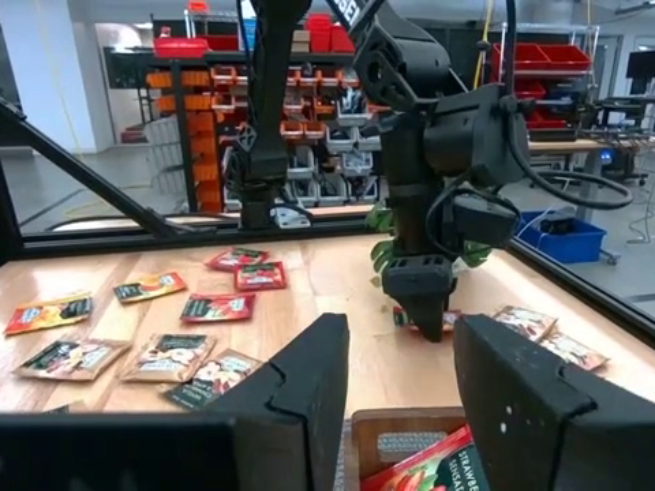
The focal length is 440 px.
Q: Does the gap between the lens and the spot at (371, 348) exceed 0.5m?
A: no
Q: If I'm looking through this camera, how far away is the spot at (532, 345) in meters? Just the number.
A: 0.08
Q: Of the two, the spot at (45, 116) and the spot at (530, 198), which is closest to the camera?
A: spot at (530, 198)
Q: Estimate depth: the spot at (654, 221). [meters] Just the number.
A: 3.33
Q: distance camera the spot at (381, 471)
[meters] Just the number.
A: 0.24
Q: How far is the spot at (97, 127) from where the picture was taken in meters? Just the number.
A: 4.72
